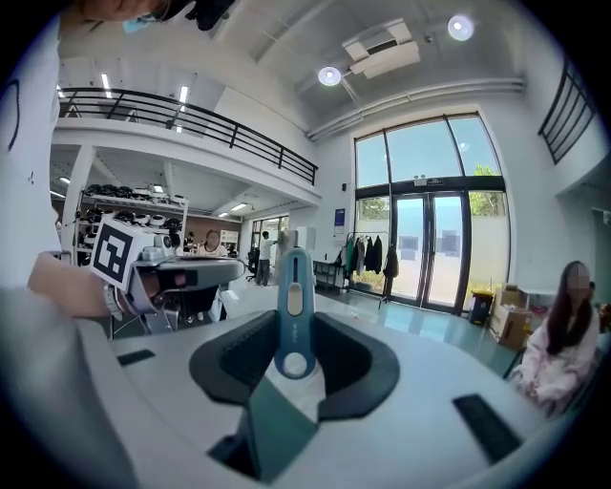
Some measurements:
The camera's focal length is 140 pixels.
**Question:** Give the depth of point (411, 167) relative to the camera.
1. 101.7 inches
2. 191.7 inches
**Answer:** 1

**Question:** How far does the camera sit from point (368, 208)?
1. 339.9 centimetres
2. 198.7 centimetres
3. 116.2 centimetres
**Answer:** 1

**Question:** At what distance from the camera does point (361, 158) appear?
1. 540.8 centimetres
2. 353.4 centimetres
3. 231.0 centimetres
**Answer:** 2

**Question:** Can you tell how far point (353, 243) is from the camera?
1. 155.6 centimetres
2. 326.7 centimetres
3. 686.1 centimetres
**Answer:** 2

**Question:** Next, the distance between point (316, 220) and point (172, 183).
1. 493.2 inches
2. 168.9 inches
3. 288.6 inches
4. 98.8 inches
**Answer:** 2

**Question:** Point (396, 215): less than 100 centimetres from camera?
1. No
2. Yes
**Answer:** 1

